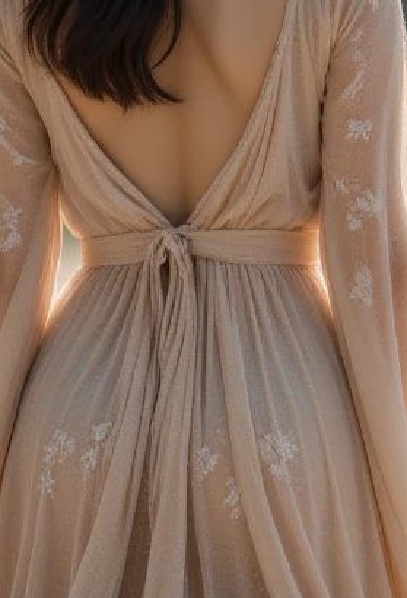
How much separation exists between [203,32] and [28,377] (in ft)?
1.96

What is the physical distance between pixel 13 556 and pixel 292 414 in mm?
477

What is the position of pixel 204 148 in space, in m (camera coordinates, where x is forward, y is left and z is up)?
(2.47, 0.00, 0.21)

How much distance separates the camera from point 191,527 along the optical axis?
2456 mm

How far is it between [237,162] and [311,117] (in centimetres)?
12

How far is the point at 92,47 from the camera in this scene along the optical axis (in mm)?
2359

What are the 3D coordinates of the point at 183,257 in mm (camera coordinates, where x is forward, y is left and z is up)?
(2498, 29, 59)

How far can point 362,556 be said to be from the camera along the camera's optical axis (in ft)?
8.20

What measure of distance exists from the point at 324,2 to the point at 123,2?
277 mm

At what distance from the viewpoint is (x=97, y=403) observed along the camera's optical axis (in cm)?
249

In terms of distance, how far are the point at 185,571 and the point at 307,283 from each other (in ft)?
1.47

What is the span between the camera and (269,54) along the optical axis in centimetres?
241

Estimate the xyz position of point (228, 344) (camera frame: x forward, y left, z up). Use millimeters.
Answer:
(2469, -34, -64)

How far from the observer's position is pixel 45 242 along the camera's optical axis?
2.66 meters

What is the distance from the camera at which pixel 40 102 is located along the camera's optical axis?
2545 mm

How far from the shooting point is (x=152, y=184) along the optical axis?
252 centimetres

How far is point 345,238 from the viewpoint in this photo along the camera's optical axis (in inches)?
97.2

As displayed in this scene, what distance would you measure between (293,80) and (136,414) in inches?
20.3
